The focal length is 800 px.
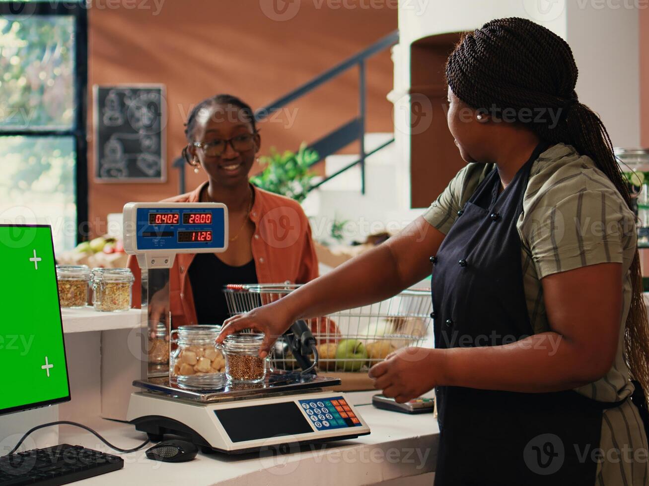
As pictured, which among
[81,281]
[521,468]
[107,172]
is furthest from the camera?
[107,172]

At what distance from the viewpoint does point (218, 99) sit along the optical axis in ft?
8.07

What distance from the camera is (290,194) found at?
243 inches

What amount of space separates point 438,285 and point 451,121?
29cm

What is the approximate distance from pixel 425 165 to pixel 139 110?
429 centimetres

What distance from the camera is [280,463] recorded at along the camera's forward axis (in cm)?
135

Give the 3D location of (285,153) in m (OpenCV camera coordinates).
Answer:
(-0.33, -0.75, 6.73)

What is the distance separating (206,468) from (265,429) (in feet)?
0.42

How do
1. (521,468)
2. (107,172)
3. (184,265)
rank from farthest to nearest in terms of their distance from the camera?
(107,172), (184,265), (521,468)

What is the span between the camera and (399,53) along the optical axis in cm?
365

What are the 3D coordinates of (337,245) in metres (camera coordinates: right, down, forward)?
(0.09, 0.02, 5.57)

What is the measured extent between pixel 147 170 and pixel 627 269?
6.27m

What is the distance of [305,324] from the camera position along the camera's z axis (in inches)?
65.3

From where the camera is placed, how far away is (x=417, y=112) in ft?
11.5

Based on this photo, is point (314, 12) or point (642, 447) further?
point (314, 12)

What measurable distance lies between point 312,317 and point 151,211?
0.38 m

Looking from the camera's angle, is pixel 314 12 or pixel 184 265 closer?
pixel 184 265

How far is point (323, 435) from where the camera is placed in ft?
4.68

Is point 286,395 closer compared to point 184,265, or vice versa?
point 286,395

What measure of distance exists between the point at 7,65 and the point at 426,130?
4.95 metres

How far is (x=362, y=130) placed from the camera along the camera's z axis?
6771 millimetres

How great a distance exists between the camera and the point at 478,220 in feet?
4.68

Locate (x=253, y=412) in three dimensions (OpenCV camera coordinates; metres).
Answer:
(-0.12, 0.30, 1.40)
